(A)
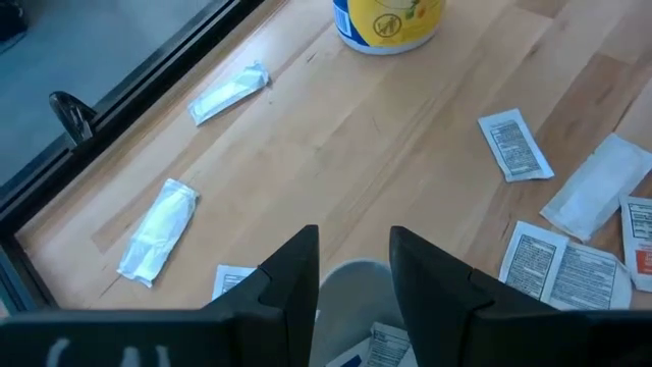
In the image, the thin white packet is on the left.
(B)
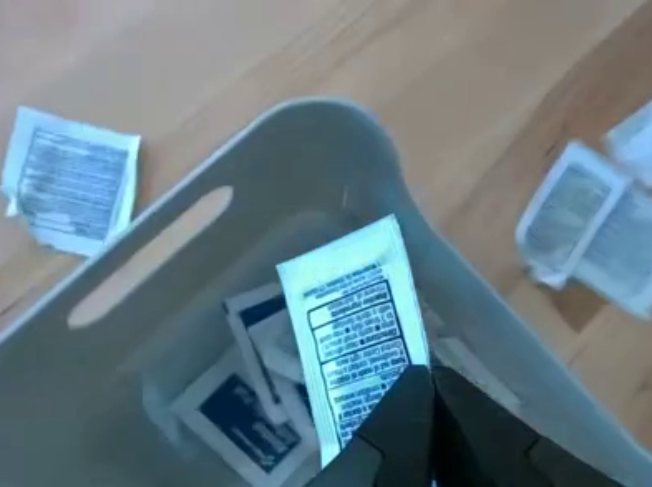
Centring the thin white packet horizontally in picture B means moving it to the left.
